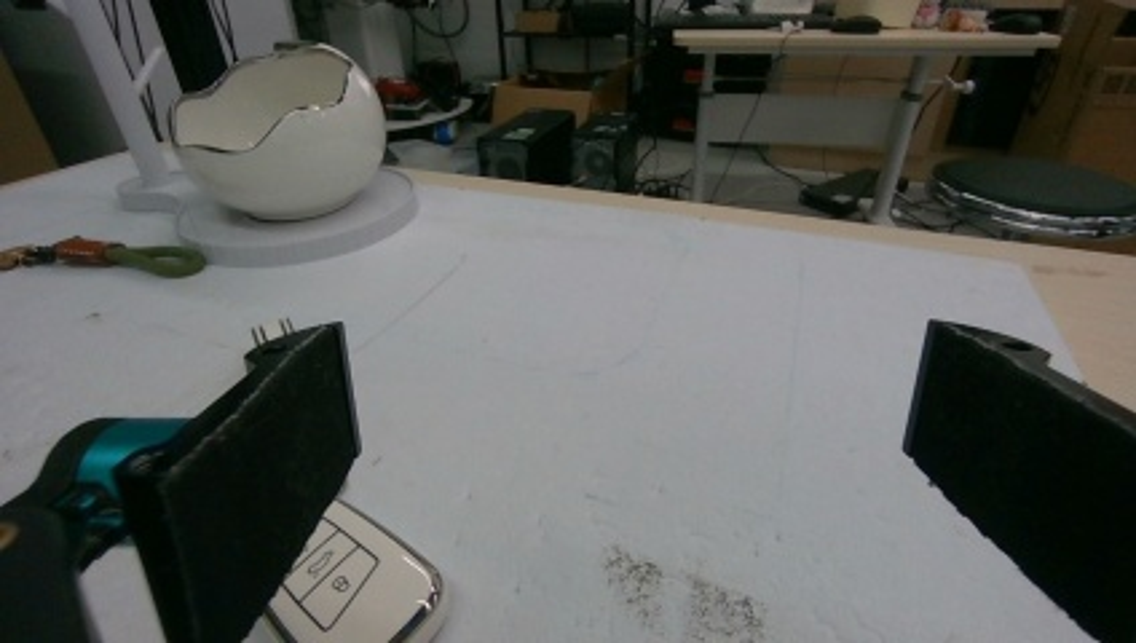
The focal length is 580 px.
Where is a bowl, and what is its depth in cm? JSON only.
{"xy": [277, 135], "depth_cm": 34.4}
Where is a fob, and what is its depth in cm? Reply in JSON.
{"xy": [360, 593], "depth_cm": 16.3}
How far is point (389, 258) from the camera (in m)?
0.376
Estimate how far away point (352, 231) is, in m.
0.382
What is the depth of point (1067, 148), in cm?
174.2
